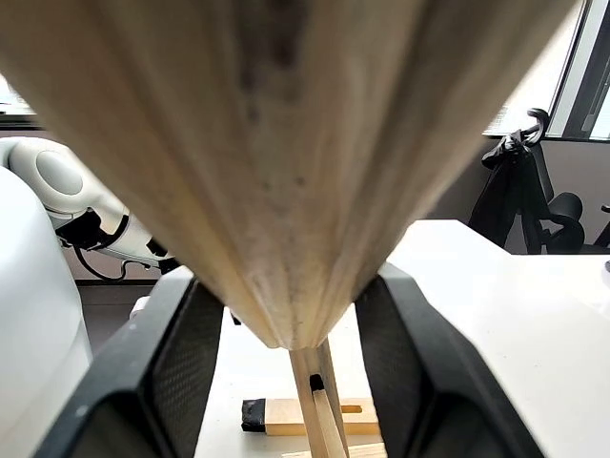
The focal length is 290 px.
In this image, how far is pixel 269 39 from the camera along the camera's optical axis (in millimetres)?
33

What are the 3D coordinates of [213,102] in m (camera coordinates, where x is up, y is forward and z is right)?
(0.018, 0.037, -0.011)

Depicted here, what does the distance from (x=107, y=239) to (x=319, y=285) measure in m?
0.398

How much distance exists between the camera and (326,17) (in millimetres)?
32

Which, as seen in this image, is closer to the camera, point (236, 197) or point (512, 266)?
point (236, 197)

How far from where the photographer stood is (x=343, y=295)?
3.13 inches

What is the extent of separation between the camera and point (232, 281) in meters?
0.069

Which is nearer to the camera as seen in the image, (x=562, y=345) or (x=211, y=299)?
(x=211, y=299)

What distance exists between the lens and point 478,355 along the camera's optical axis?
2.24 inches

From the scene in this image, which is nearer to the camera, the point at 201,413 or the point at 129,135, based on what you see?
the point at 129,135

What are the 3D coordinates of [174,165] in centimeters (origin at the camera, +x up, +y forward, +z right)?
(1.2, 4.5, -1.9)

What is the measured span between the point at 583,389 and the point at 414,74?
1.808 feet

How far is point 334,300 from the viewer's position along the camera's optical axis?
3.15 inches

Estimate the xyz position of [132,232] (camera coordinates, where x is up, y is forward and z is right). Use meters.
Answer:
(0.017, 0.392, -0.225)

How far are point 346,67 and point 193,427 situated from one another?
8.2 cm

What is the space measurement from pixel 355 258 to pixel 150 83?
4.8cm

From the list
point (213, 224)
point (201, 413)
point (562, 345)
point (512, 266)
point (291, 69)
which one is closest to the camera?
point (291, 69)

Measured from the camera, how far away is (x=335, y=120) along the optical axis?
1.58 inches

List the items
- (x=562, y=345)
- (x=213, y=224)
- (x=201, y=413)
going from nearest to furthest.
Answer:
(x=213, y=224) → (x=201, y=413) → (x=562, y=345)

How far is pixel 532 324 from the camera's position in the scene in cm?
49.9

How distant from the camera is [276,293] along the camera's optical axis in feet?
0.237
